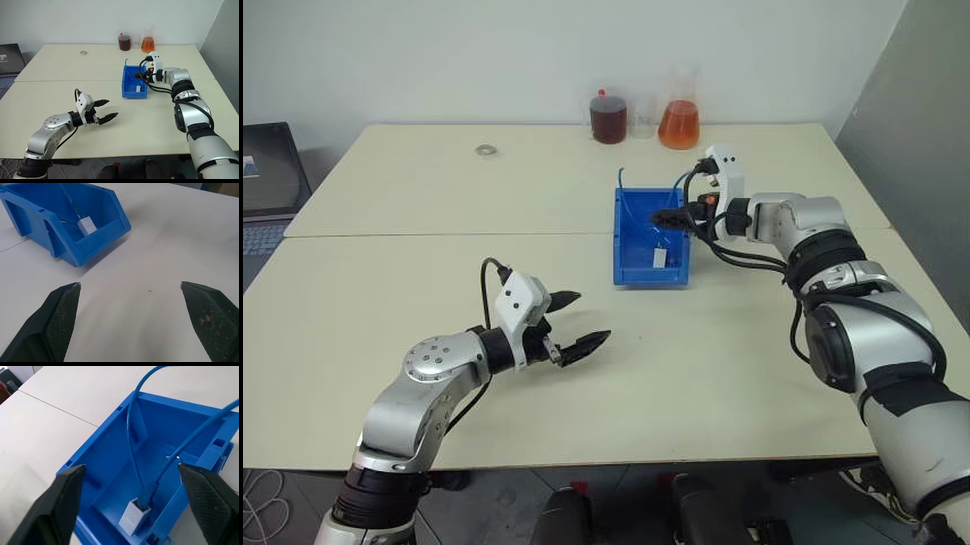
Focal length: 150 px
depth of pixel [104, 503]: 217 mm.
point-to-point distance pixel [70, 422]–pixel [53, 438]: 54 mm.
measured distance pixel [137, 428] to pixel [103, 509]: 129 mm.
